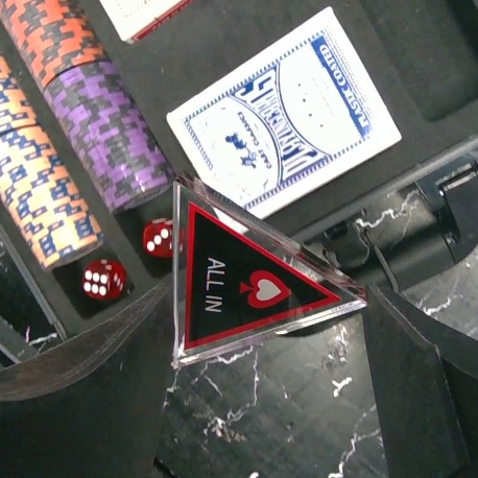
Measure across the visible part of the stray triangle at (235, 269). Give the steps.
Real span ~ 5.1 cm
Edge pixels: (173, 270), (334, 268)
Apparent span = sqrt((334 - 173)**2 + (270 - 268)**2) = 161 px
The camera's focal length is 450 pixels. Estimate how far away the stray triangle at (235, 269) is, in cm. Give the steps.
Depth = focal length * real span / apparent span = 450 * 5.1 / 161 = 14.3 cm
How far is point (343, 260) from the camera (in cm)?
23.7
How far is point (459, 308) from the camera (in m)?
0.264
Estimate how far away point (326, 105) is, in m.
0.202
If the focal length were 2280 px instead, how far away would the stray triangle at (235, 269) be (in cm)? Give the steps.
Depth = focal length * real span / apparent span = 2280 * 5.1 / 161 = 72.2 cm
